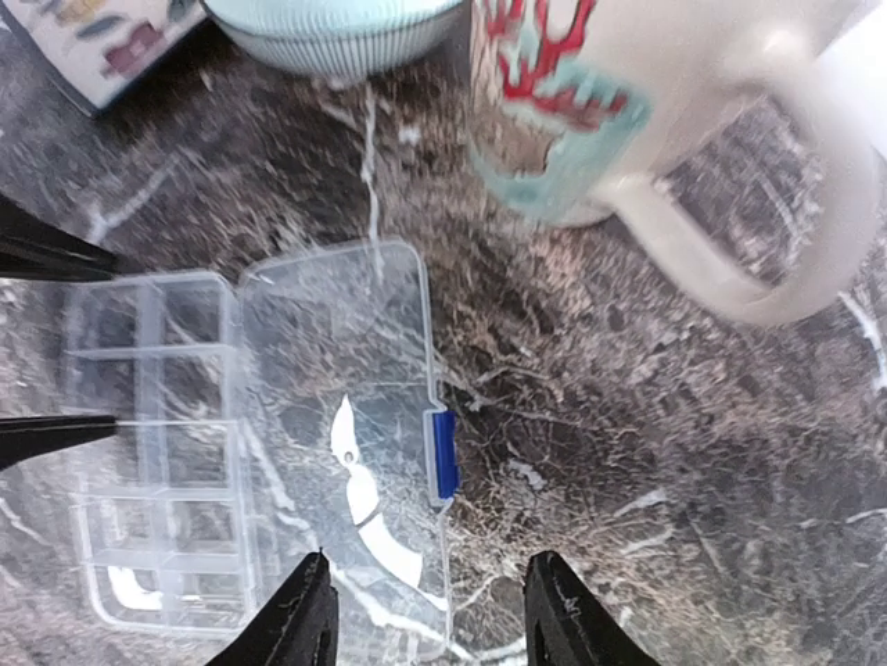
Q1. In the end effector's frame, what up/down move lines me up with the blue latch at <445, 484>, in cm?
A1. You'd move 2.4 cm down.

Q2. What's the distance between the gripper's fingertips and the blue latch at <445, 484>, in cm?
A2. Approximately 6.0 cm.

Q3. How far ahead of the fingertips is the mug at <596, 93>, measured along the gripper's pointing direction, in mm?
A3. 42 mm from the fingertips.

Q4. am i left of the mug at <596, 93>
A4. Yep.

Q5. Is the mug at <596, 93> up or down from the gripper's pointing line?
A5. The gripper should go up.

